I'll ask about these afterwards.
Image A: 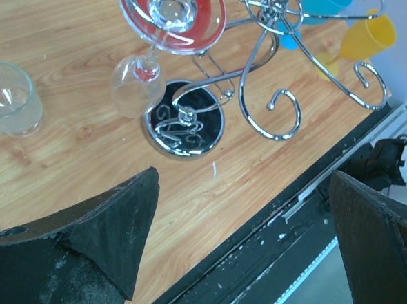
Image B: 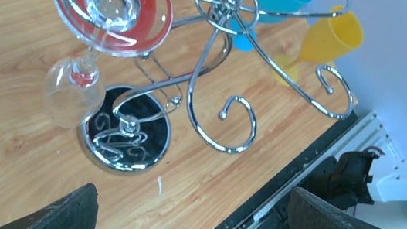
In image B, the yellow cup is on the right.
